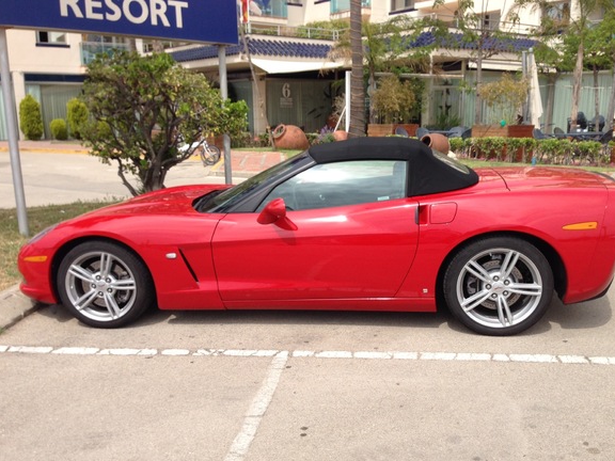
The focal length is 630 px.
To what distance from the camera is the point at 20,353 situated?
4.41 metres

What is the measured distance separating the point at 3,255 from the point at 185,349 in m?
3.12

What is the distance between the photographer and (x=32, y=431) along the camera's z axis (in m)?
3.36

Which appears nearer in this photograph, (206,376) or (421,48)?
(206,376)

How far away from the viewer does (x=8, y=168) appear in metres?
18.6

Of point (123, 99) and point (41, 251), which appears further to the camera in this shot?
point (123, 99)

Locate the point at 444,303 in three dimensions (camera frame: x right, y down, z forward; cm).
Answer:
(109, 58, 497)

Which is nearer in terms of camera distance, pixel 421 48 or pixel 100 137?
pixel 100 137

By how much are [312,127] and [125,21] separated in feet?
69.5

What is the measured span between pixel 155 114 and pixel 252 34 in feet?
57.6

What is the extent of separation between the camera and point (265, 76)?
25.9 m

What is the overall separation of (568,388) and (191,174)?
13.7 metres

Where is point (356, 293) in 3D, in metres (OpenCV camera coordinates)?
(0.35, 0.45, 4.49)

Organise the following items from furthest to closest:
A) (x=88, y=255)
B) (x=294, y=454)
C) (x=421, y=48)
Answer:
(x=421, y=48)
(x=88, y=255)
(x=294, y=454)

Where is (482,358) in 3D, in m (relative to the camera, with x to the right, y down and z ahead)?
(1.14, 0.83, 4.09)

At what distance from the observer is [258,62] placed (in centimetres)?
2375

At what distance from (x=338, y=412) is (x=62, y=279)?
248 cm

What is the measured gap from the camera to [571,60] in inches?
819

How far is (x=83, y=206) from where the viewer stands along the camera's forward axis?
9878 millimetres

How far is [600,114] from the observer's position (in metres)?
23.4

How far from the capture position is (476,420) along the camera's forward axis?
3313 millimetres

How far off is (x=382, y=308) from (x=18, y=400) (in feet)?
7.91

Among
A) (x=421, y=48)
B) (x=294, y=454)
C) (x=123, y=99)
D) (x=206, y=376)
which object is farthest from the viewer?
(x=421, y=48)
